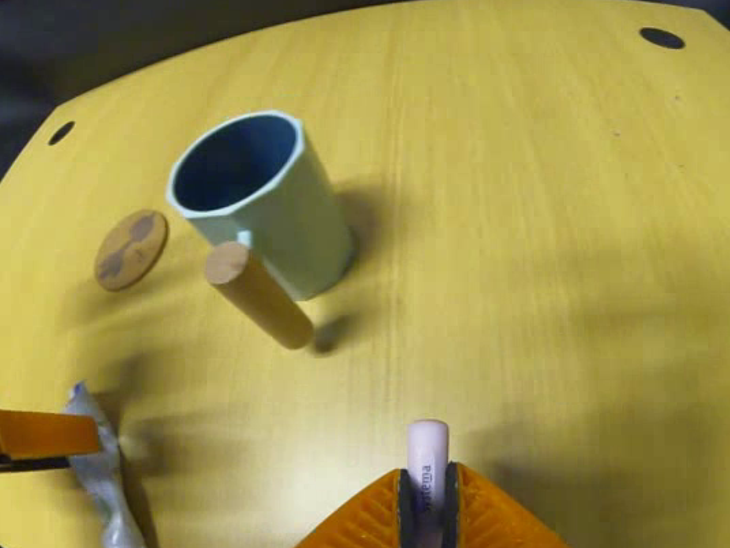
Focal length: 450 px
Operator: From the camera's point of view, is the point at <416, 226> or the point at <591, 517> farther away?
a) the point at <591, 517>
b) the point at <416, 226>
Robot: b)
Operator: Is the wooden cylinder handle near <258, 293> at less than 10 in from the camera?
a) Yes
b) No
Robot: a)
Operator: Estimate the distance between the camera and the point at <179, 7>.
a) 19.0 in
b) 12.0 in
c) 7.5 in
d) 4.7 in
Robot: a)
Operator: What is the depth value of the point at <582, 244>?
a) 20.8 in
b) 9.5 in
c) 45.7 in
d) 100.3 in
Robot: b)
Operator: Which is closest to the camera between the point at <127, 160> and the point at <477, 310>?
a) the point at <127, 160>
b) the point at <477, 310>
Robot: b)
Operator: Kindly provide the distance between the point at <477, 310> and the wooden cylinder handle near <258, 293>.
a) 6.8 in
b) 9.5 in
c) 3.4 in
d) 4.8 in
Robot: d)
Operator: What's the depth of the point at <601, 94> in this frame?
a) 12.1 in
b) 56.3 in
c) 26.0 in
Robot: a)
